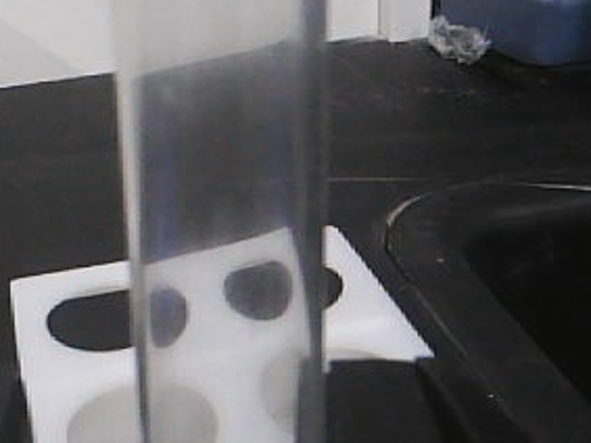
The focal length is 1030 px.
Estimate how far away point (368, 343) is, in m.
0.18
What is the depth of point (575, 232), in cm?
38.7
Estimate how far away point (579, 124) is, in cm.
45.3
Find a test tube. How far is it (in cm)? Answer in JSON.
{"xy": [218, 5], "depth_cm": 8.8}
